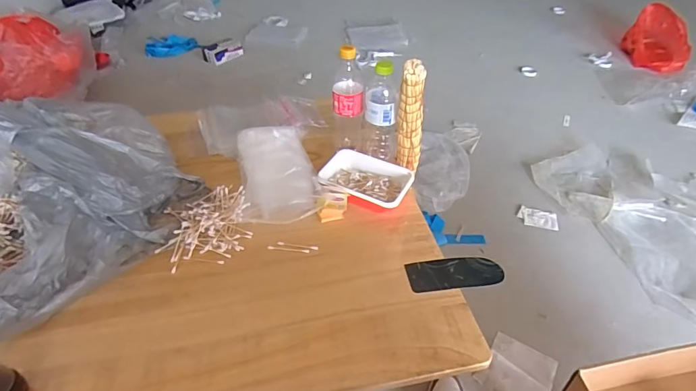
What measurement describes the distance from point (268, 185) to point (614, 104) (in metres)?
2.28

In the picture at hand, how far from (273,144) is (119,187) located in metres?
0.31

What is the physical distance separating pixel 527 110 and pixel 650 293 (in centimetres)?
133.8

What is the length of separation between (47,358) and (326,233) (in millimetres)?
465

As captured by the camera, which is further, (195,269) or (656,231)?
(656,231)

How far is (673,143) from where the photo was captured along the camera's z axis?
2.03m

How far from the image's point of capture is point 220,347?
61.5 centimetres

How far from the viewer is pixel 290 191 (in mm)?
826

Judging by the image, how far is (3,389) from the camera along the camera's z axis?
54.1 cm

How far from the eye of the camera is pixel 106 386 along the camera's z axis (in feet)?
1.92

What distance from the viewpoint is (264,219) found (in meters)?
0.81

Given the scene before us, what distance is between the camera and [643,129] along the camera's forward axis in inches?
84.59

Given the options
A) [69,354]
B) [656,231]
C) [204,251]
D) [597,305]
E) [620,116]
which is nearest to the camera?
[69,354]

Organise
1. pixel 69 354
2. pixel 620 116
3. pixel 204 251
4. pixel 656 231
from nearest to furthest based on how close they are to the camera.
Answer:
1. pixel 69 354
2. pixel 204 251
3. pixel 656 231
4. pixel 620 116

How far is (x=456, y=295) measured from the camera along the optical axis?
2.259 ft

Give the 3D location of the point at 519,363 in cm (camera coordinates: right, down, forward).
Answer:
(46.0, 45.1, 114.8)

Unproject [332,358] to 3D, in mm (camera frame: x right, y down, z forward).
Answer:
(-22, 231, 608)

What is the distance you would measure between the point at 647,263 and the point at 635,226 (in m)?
0.20

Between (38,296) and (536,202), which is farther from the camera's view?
(536,202)

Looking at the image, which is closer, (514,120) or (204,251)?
(204,251)

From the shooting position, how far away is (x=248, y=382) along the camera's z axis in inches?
22.93

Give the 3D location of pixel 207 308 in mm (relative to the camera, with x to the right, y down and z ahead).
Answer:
(-218, 175, 665)

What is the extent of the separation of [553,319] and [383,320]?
848 millimetres
